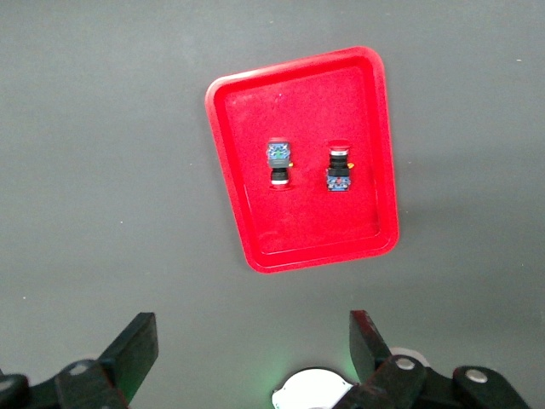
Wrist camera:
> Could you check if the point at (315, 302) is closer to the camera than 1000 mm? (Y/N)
Y
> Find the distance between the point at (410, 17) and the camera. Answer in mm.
The camera is 472 mm from the point at (410, 17).
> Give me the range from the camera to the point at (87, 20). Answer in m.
Around 0.486 m.
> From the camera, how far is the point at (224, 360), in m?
The point at (224, 360) sits about 0.692 m away.
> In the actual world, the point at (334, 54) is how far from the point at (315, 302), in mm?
Around 434 mm, point to point.
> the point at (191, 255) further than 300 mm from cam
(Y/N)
Y
